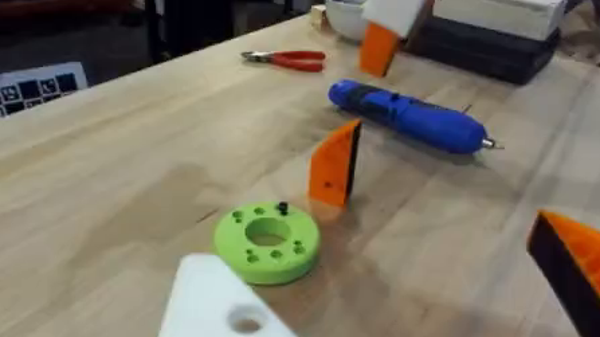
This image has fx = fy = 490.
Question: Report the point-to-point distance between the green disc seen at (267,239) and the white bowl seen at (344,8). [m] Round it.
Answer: About 0.54 meters.

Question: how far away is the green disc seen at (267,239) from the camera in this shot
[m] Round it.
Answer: About 0.42 meters.

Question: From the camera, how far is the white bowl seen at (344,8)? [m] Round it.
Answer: About 0.84 meters.

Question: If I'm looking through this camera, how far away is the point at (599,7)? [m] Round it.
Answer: About 1.35 meters.

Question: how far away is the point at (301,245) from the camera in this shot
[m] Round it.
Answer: About 0.40 meters.

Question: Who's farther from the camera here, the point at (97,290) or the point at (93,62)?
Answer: The point at (93,62).

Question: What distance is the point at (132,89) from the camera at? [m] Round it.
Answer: About 0.68 meters.

